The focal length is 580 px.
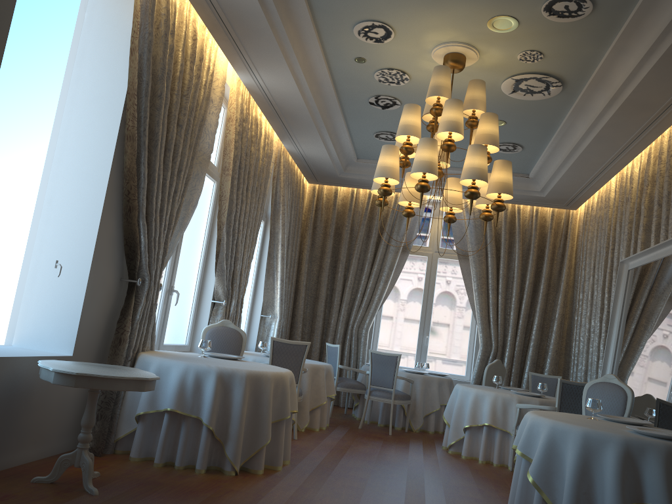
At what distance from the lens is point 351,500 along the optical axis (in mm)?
4432

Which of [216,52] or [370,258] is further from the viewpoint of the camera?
[370,258]

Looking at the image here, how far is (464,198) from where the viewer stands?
1074 cm

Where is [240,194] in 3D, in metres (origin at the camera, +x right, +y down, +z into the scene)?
(-1.23, -0.74, 7.51)

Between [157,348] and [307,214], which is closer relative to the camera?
[157,348]

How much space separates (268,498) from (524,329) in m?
7.14

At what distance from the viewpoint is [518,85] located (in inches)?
260

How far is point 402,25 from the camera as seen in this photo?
5755 millimetres

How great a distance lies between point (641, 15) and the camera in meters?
4.99

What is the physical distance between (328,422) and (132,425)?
3.62 meters

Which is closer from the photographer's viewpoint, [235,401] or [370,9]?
[235,401]

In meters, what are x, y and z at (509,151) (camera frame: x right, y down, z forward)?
(2.60, -1.51, 8.72)

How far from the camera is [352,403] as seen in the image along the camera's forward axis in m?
10.4

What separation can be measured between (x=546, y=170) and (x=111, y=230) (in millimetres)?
6779

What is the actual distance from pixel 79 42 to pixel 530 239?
8.24m

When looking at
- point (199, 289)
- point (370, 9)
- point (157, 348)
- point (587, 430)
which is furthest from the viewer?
point (199, 289)

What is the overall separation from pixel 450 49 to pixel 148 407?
14.7ft

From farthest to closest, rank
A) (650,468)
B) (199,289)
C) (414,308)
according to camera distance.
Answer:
(414,308) > (199,289) > (650,468)

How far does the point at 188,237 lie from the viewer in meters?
7.65

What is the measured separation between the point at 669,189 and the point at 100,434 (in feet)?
21.1

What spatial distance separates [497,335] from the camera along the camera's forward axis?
1021 cm

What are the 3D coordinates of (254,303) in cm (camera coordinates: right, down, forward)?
(-138, 87, 984)

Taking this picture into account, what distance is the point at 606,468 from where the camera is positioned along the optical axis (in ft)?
12.7
